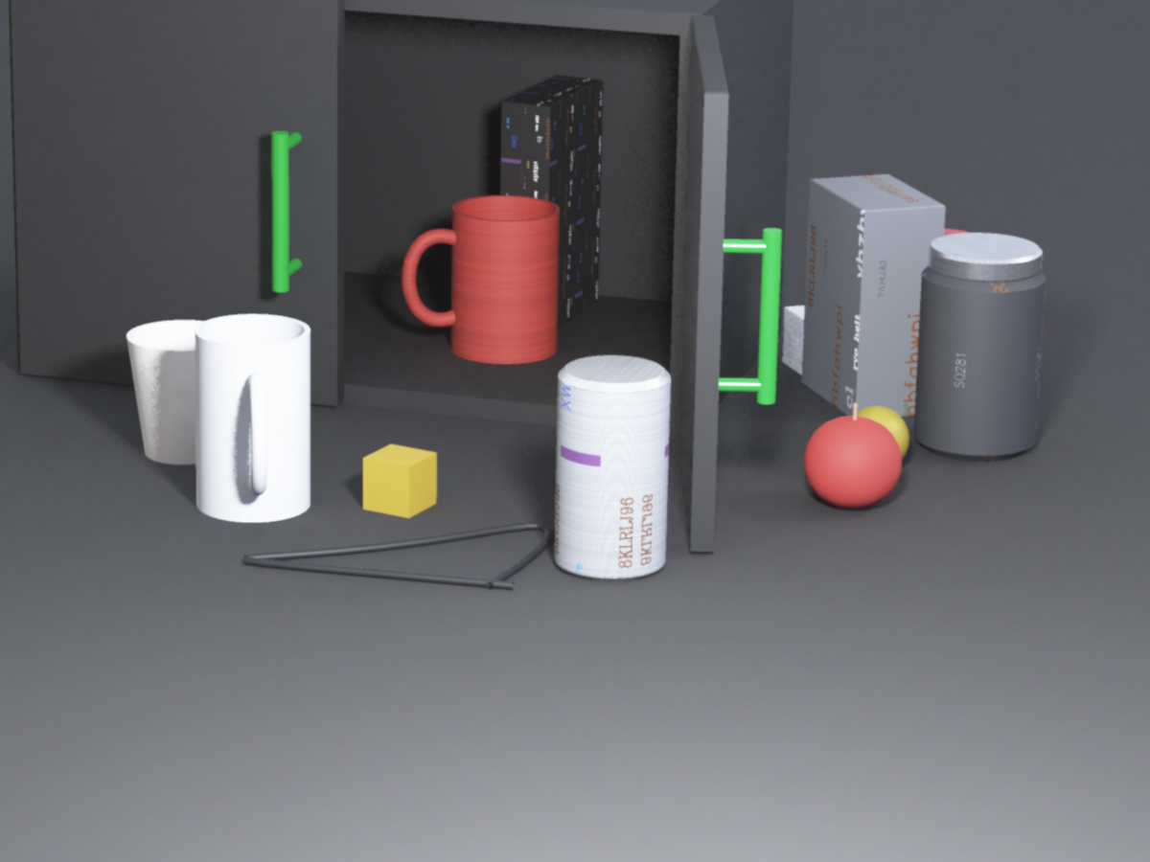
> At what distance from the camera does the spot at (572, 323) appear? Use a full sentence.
The depth of the spot at (572, 323) is 2.65 metres.
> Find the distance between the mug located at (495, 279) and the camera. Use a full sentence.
The depth of the mug located at (495, 279) is 2.53 metres.
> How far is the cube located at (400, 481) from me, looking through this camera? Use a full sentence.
The cube located at (400, 481) is at a depth of 2.27 metres.
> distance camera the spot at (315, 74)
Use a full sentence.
The photo places the spot at (315, 74) at a depth of 2.42 metres.
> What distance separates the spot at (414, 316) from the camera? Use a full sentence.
The z-distance from the camera to the spot at (414, 316) is 2.66 metres.
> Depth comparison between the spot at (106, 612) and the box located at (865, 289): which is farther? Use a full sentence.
Seen from the camera, of the spot at (106, 612) and the box located at (865, 289) the further one is the box located at (865, 289).
